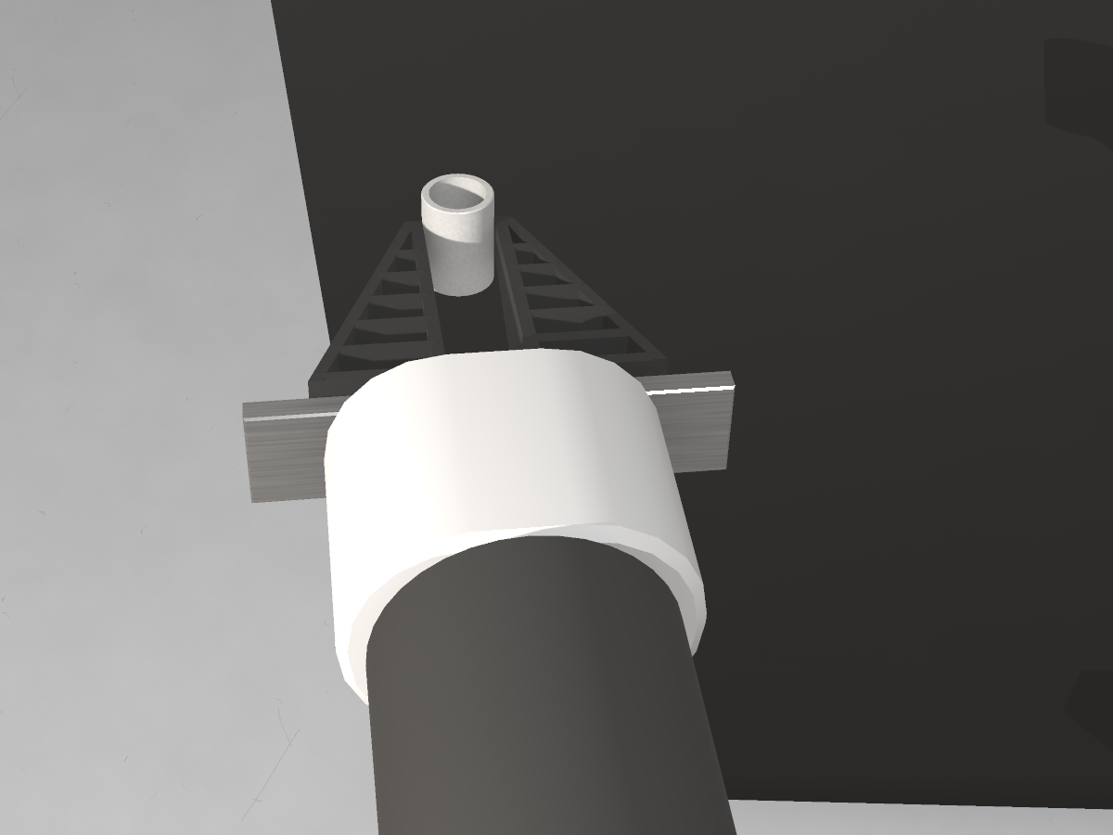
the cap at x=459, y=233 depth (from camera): 0.46 m
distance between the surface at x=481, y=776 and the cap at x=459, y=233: 0.18 m
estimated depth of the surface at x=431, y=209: 0.46 m
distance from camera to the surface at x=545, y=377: 0.38 m
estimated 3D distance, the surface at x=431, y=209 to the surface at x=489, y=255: 0.02 m
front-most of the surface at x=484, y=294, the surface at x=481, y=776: the surface at x=481, y=776
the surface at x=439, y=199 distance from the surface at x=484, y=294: 0.36 m
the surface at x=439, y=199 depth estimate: 0.47 m
